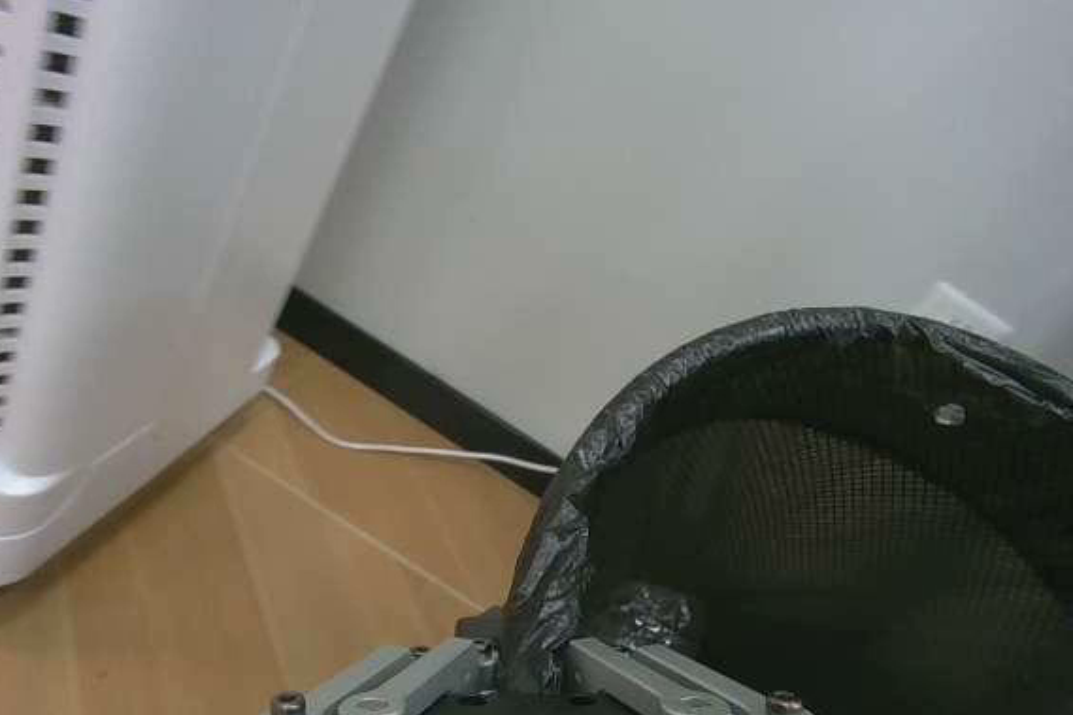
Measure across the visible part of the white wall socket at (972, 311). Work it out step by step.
Physical size ≈ 8.5 cm
Opposite edges: (926, 296), (1012, 324)
Size in the image = √((1012 - 926)² + (324 - 296)²) = 90 px
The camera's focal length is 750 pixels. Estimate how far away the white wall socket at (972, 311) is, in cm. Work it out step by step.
Depth = focal length · physical size / size in the image = 750 · 8.5 / 90 = 70.8 cm
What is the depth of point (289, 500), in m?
0.689
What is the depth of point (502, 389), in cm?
86.8
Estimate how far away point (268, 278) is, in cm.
53.8
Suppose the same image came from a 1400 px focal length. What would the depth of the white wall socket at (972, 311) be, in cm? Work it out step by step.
Depth = focal length · physical size / size in the image = 1400 · 8.5 / 90 = 132.2 cm
